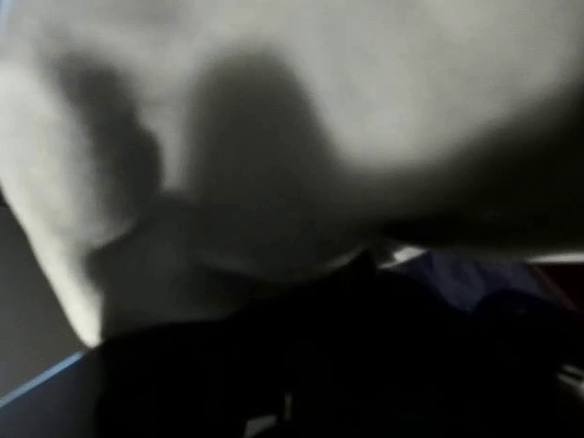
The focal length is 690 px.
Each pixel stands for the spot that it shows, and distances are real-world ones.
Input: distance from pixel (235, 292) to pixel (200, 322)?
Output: 0.008m
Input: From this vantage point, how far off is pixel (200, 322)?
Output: 0.115m
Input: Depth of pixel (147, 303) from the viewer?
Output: 0.112m
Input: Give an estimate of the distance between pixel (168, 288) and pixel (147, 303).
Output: 0.004m
